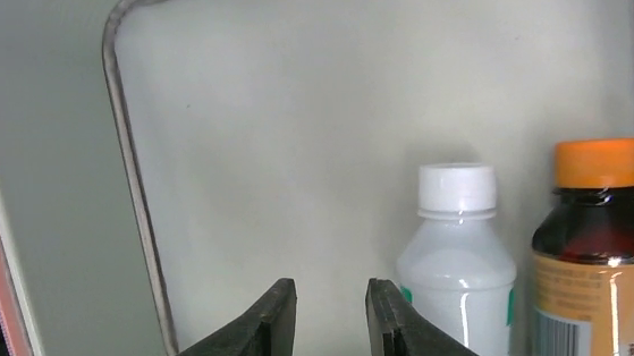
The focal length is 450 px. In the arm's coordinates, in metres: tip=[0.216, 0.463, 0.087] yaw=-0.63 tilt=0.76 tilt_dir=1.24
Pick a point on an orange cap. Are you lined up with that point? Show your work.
Orange cap: at (600, 164)
Spot straight below the gripper: (374, 246)
Error right in the picture ≈ 0.086 m
Error up in the picture ≈ 0.040 m
Picture right, in the arm's axes = (cos(yaw), sin(yaw)) = (cos(-0.63), sin(-0.63)) = (0.808, -0.589)
Picture up, in the arm's axes = (-sin(yaw), cos(yaw)) = (0.589, 0.808)
Move = error right × picture right + error up × picture up = 0.086 × (0.808, -0.589) + 0.040 × (0.589, 0.808) = (0.093, -0.018) m
New position = tip + move = (0.216, 0.463) + (0.093, -0.018) = (0.309, 0.445) m
Length of the move = √(0.093² + (-0.018)²) = 0.095 m
Lined up (within 0.02 m)? 0.095 ≥ 0.02, so no
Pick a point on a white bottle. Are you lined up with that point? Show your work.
White bottle: at (458, 263)
Spot straight below the gripper: (374, 246)
Error right in the picture ≈ 0.041 m
Error up in the picture ≈ 0.005 m, ignoring height (the point only appears below the landing spot because of the viewpoint)
Picture right, in the arm's axes = (cos(yaw), sin(yaw)) = (cos(-0.63), sin(-0.63)) = (0.808, -0.589)
Picture up, in the arm's axes = (-sin(yaw), cos(yaw)) = (0.589, 0.808)
Move = error right × picture right + error up × picture up = 0.041 × (0.808, -0.589) + 0.005 × (0.589, 0.808) = (0.036, -0.020) m
New position = tip + move = (0.216, 0.463) + (0.036, -0.020) = (0.252, 0.443) m
Length of the move = √(0.036² + (-0.020)²) = 0.041 m
Lined up (within 0.02 m)? 0.041 ≥ 0.02, so no
